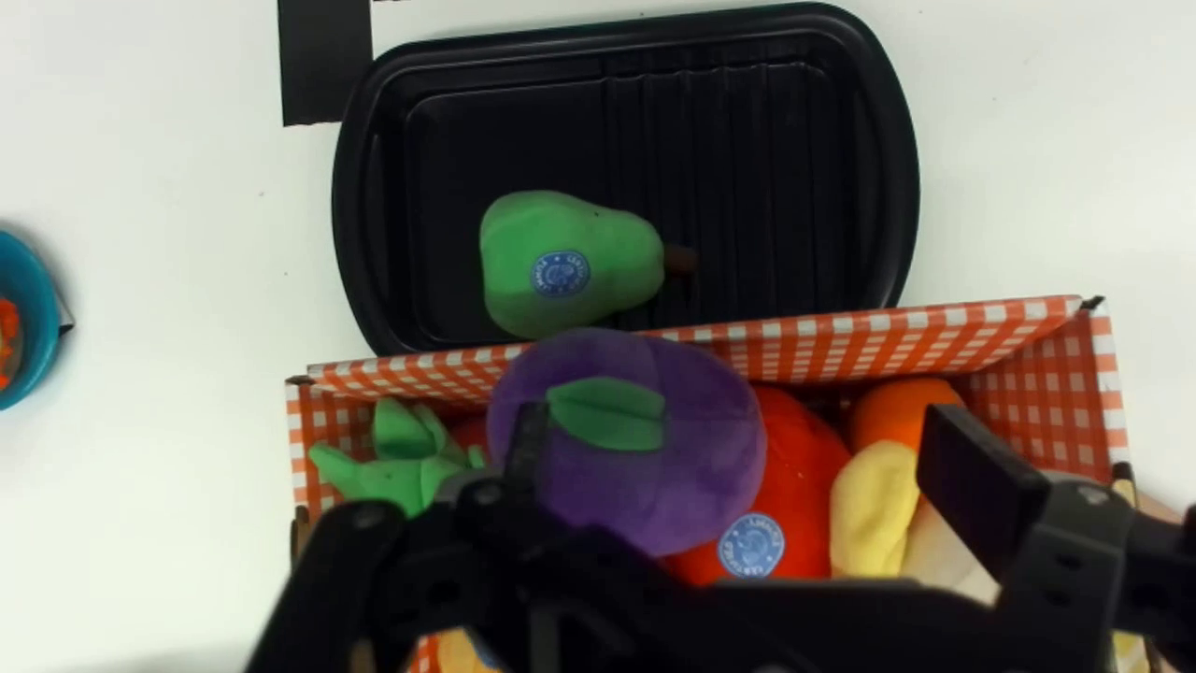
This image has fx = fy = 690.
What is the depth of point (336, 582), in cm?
9.4
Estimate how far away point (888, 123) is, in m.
0.28
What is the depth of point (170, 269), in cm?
35.8
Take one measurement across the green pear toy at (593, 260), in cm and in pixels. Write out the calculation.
True span ≈ 9.6 cm
Edges: (481, 269), (693, 253)
Span in the image = sqrt((693 - 481)^2 + (269 - 253)^2) = 213 px
